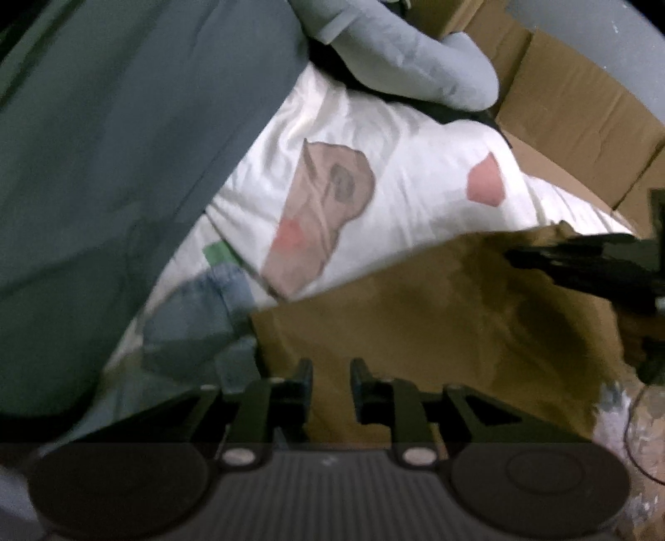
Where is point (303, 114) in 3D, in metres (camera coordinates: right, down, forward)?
(-0.028, -0.176, 0.266)

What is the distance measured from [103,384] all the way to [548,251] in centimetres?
42.9

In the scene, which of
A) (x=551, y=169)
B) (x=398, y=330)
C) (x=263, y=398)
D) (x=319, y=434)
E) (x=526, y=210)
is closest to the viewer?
(x=263, y=398)

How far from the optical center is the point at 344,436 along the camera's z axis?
0.194 meters

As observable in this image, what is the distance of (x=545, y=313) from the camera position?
252 mm

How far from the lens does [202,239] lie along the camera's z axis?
0.898 ft

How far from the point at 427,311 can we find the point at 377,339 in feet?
0.160

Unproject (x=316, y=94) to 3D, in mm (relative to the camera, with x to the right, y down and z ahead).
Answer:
(-16, -207, 271)

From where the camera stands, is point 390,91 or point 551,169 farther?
point 551,169

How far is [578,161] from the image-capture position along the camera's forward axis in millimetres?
381

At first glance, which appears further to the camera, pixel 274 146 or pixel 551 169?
pixel 551 169

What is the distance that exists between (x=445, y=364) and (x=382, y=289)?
0.081 m

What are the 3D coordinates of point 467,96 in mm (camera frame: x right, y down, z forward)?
(149, -217, 263)

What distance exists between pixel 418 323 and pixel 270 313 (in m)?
0.118

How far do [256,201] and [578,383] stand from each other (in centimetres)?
37.0

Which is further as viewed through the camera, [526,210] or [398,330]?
[526,210]

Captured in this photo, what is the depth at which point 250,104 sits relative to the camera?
0.230m

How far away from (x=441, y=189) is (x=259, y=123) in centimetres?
18.3

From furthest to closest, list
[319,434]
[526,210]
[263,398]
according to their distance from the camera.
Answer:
[526,210]
[319,434]
[263,398]

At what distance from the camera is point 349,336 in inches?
9.19

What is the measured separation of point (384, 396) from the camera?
0.335ft

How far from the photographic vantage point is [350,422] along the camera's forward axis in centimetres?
20.0

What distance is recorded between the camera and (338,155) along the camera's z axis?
0.265 m
